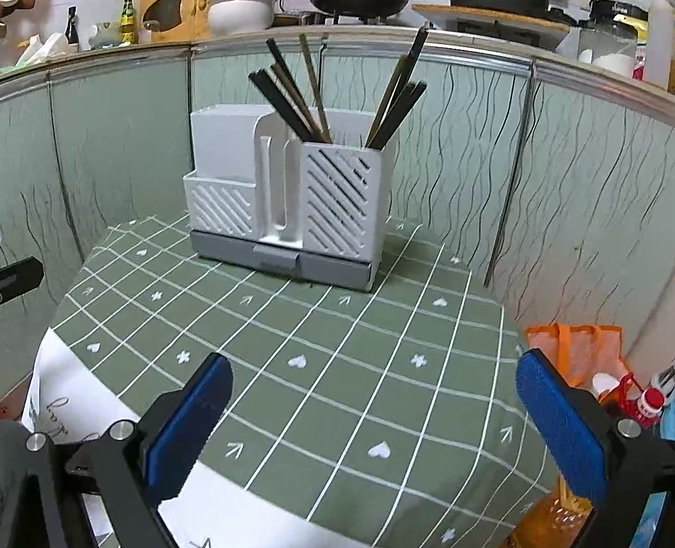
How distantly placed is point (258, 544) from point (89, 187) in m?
0.872

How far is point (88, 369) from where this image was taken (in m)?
0.276

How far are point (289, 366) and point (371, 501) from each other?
140 mm

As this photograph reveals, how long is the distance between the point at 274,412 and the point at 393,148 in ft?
0.892

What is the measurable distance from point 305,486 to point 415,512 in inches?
3.07

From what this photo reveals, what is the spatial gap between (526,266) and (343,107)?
1.744 feet

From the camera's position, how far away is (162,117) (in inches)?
33.28

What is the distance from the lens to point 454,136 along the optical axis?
25.19 inches

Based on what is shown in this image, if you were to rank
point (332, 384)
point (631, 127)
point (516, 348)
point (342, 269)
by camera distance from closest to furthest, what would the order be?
1. point (332, 384)
2. point (516, 348)
3. point (342, 269)
4. point (631, 127)

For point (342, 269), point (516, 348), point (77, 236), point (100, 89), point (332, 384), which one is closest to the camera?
point (332, 384)

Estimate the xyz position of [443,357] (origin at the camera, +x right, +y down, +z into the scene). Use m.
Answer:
(0.098, 0.080, 0.315)

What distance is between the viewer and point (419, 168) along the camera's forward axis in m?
0.708

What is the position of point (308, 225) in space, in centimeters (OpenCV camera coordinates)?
(-3.1, -5.1, 37.4)

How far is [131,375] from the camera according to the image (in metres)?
0.280

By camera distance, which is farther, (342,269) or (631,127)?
(631,127)

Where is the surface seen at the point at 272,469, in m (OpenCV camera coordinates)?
(-0.049, 0.140, 0.224)

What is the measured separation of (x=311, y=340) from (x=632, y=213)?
2.154 ft

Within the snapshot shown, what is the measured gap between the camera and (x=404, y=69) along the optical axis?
25.5cm

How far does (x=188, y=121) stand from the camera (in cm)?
93.3

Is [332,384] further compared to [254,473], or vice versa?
[332,384]

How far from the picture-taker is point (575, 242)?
1.979ft

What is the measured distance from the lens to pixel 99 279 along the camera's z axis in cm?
38.9

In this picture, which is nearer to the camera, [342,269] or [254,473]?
[254,473]
